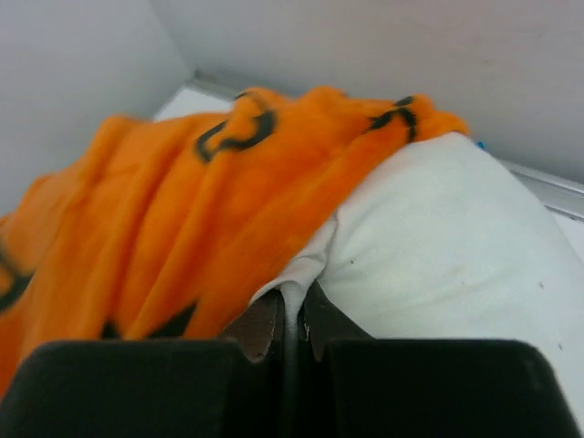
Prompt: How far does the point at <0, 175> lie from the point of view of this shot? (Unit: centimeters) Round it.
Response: 54 centimeters

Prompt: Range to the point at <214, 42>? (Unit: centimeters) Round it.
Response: 59 centimeters

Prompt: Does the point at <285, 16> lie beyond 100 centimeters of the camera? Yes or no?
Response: no

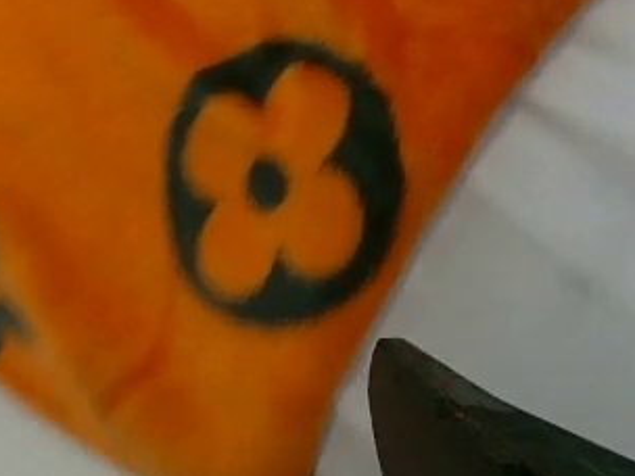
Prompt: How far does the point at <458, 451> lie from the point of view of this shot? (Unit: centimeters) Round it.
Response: 10 centimeters

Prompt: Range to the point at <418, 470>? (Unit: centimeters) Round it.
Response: 12 centimeters

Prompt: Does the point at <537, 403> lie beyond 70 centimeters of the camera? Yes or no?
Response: no

